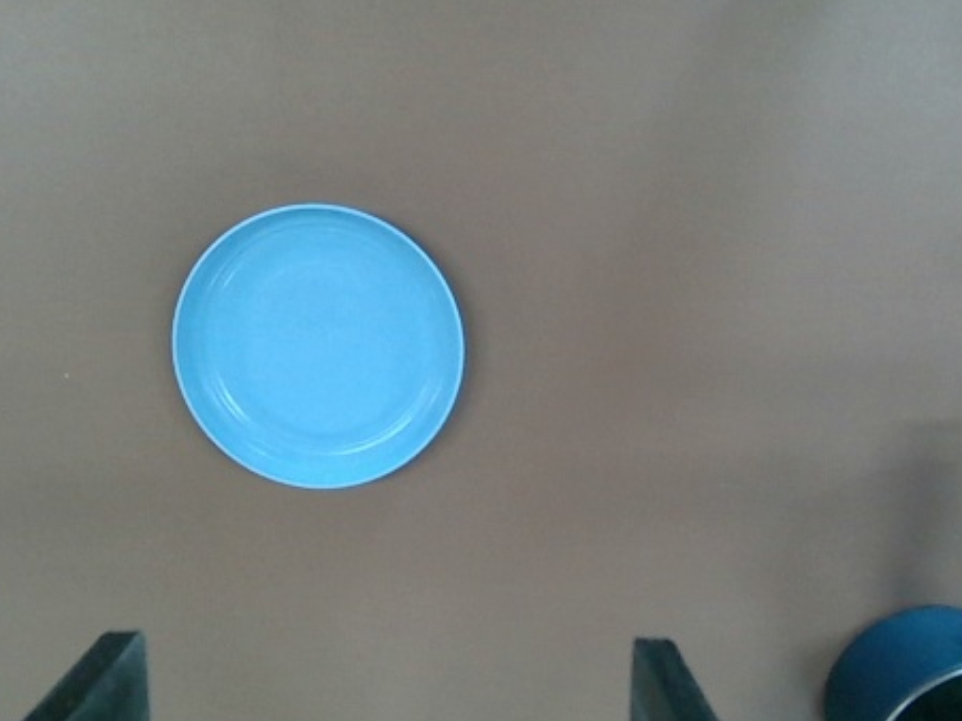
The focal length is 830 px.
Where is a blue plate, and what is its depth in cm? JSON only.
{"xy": [321, 333], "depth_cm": 58.5}
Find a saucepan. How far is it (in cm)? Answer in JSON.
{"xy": [941, 696], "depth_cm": 56.7}
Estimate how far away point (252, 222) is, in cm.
55.6
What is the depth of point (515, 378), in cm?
59.5
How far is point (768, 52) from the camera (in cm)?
54.3
